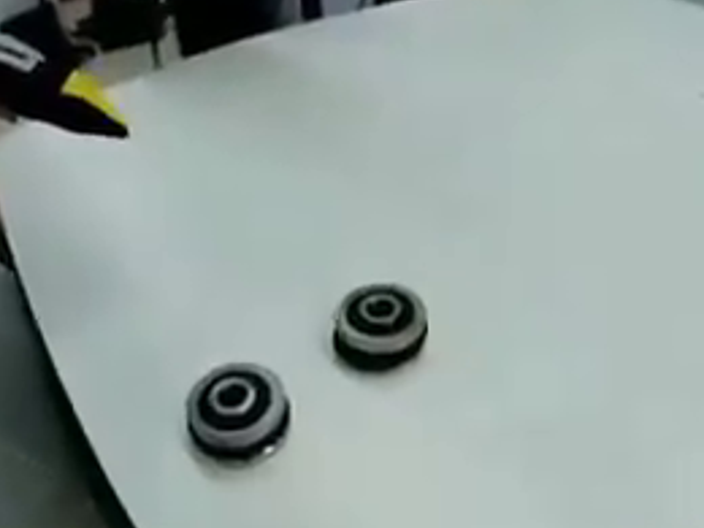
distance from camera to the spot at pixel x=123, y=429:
23.8 cm.
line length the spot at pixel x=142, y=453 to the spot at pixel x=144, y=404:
2.7 cm.
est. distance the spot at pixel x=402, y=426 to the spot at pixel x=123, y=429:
12.5 cm.
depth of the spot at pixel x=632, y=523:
18.6 cm.
